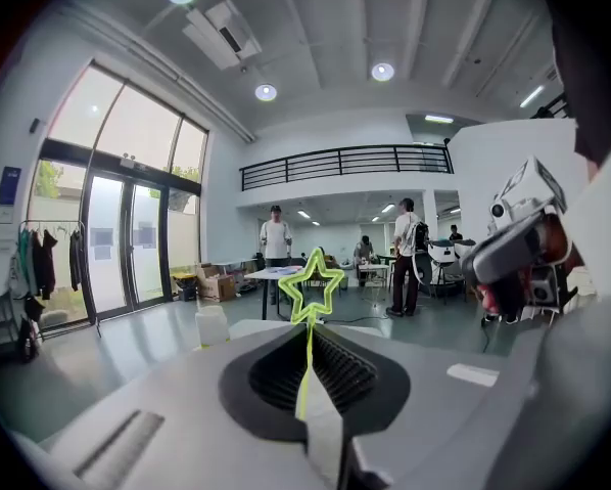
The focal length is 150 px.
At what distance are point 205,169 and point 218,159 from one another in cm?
48.9

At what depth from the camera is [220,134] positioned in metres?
3.520

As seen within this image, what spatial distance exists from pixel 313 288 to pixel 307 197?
2.292 meters

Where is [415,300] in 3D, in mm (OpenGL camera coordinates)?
(1567, -784, -1853)

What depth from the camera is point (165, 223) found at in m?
2.509

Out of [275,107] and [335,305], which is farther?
[275,107]

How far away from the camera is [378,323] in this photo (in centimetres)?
179.3

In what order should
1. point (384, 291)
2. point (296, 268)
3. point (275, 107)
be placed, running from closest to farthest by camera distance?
point (296, 268) → point (384, 291) → point (275, 107)

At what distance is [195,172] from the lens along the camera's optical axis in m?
3.264

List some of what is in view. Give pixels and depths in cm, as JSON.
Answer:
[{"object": "thin yellow-green star stick", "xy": [312, 284], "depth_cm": 399.0}, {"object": "cup", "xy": [213, 325], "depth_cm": 21.8}]

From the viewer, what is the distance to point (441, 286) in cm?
213.4

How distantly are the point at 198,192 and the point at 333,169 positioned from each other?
3.481 meters

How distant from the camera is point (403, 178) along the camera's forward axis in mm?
3161

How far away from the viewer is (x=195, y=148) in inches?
124.66

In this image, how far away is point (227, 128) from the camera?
3719 mm

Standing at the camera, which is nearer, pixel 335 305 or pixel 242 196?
pixel 335 305

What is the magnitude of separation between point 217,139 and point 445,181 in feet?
19.873

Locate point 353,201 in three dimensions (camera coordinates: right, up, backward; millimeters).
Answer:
(1482, 1383, -4623)
